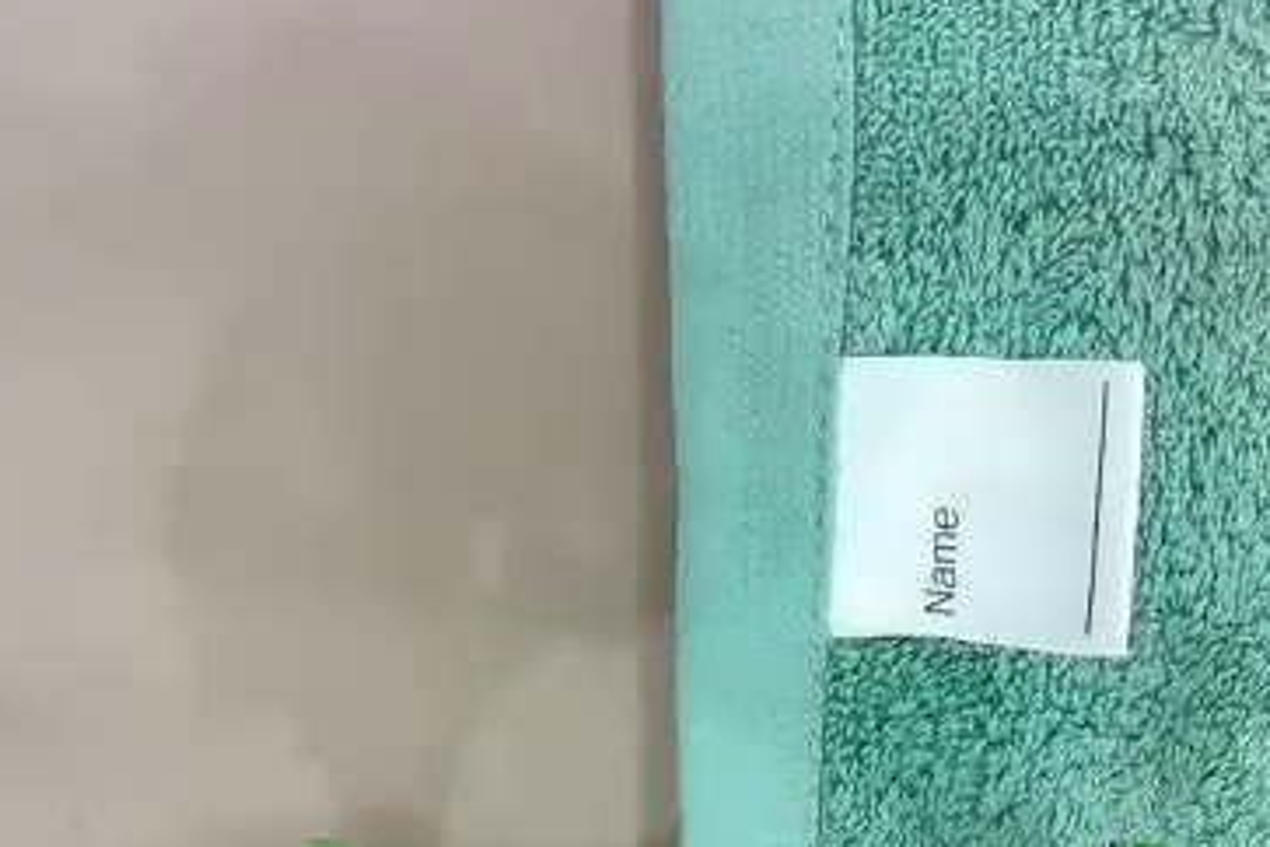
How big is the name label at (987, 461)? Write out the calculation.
Actual size ~ 3.1 cm
Edges: (980, 642), (992, 362)
Size in pixels = sqrt((992 - 980)**2 + (642 - 362)**2) = 280 px
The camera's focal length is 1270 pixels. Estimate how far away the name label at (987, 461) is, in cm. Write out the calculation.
Distance = focal length * actual size / size in pixels = 1270 * 3.1 / 280 = 14.1 cm
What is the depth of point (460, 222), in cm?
11.9
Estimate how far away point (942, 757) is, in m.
0.149
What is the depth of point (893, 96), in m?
0.118
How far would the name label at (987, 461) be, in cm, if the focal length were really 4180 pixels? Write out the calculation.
Distance = focal length * actual size / size in pixels = 4180 * 3.1 / 280 = 46.3 cm
